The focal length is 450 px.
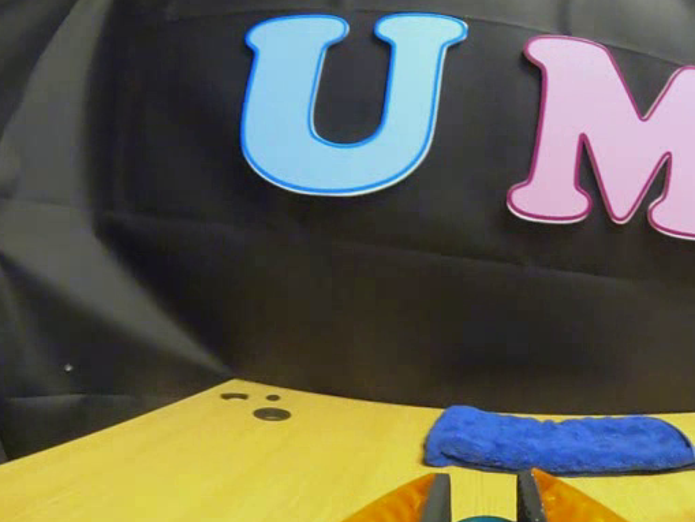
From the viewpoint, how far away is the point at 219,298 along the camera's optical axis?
69.9cm

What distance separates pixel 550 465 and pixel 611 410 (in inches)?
10.10

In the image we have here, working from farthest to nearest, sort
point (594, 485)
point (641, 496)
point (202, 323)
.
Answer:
1. point (202, 323)
2. point (594, 485)
3. point (641, 496)

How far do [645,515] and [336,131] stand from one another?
0.652 metres

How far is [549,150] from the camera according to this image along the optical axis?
0.538 metres

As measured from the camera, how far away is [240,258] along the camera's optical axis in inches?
26.55

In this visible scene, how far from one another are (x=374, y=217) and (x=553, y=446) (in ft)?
1.372

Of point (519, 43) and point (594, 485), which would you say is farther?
point (519, 43)

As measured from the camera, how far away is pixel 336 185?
613mm

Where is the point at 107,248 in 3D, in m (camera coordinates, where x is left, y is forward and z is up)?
(0.442, 0.707, 0.031)

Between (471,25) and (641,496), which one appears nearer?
(641,496)

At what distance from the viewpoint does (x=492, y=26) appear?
541mm

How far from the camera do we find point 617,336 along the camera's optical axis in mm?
549

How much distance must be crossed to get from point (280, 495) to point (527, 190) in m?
0.519

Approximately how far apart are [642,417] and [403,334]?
0.386 metres

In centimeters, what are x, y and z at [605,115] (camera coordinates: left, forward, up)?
(-34.7, 50.7, 24.4)

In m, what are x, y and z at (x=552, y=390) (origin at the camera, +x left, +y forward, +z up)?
(-0.305, 0.589, -0.228)

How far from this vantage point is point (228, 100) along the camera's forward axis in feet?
2.085

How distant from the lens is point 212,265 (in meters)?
0.688

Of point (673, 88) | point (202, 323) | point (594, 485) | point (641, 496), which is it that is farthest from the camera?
point (202, 323)

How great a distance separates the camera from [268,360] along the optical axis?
0.702 meters

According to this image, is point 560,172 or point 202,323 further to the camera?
point 202,323

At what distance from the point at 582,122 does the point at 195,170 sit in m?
0.586
